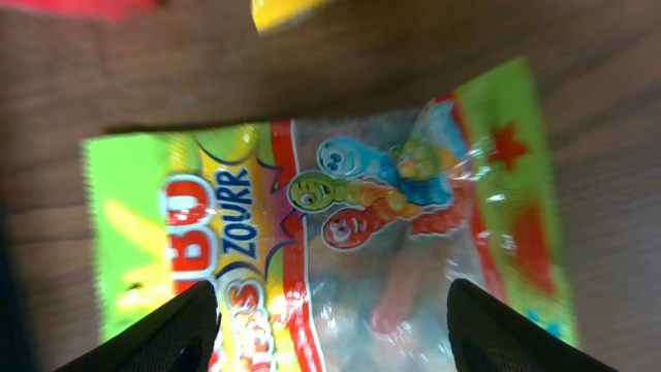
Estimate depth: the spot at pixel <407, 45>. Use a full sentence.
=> The z-distance from the camera to the spot at pixel <407, 45> is 14.6 centimeters.
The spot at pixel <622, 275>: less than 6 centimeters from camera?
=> nope
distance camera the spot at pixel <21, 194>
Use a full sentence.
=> From where the picture was taken, the spot at pixel <21, 194> is about 14.7 centimeters away.
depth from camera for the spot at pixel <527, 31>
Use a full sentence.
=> The depth of the spot at pixel <527, 31> is 14.6 centimeters.
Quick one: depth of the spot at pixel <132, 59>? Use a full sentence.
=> The spot at pixel <132, 59> is at a depth of 14.7 centimeters.
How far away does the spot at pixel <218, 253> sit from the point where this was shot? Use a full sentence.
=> The spot at pixel <218, 253> sits 13.3 centimeters from the camera.
